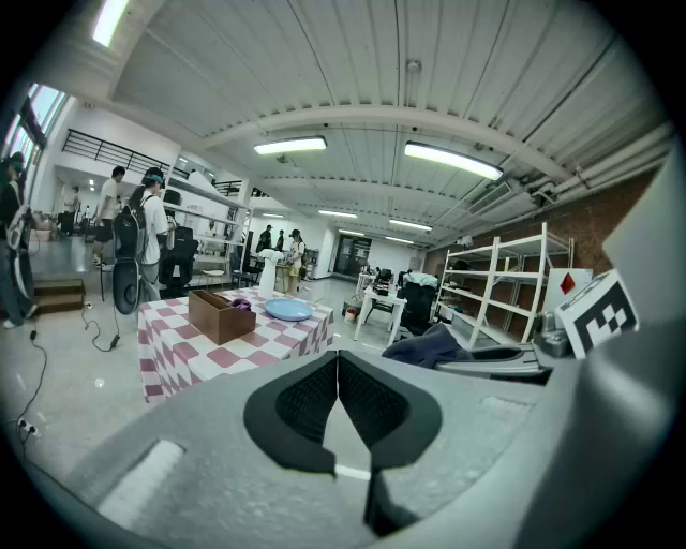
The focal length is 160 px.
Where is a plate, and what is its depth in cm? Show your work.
Pixel: (288, 310)
Edge pixels: (266, 310), (313, 310)
Size in the image = 313 - 266 = 47 px
Actual size ≈ 24.1 cm
Depth = focal length · actual size / size in the image = 160 · 24.1 / 47 = 82.0 cm
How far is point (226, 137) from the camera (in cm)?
186.7
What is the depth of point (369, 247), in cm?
531.8
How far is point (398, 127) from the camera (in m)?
1.54
